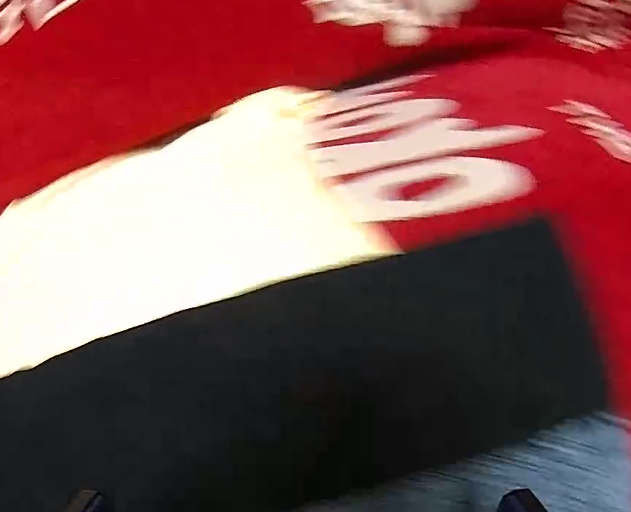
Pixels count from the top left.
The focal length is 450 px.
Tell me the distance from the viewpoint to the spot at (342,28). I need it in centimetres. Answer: 44.8 centimetres
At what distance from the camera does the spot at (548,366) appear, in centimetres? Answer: 15.4 centimetres
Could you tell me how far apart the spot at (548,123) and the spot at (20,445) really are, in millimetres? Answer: 428 millimetres
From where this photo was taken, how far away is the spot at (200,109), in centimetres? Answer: 47.2 centimetres
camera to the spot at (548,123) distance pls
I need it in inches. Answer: 12.5 inches
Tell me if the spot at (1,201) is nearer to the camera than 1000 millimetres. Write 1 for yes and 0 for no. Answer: 1
